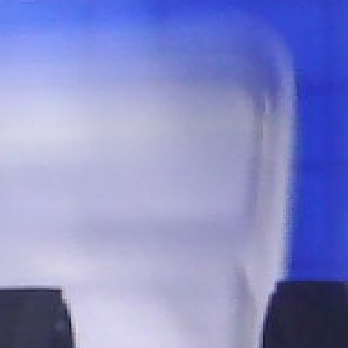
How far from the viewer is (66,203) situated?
12.08 inches

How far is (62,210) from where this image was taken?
30.7cm

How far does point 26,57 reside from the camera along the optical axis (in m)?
0.323

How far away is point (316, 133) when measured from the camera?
0.984 ft

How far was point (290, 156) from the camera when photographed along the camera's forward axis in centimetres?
29.9

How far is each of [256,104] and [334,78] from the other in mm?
27

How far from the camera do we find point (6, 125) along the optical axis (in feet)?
1.038

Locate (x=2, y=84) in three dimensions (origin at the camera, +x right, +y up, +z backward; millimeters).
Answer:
(-62, 32, -321)

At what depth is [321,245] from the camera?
0.956 feet

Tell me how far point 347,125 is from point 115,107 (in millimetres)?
79

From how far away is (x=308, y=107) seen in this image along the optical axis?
302mm

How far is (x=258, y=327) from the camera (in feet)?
0.994

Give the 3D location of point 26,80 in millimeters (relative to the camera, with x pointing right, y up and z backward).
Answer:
(-53, 34, -320)

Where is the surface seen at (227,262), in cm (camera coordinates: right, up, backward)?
(1.8, -2.9, -30.3)
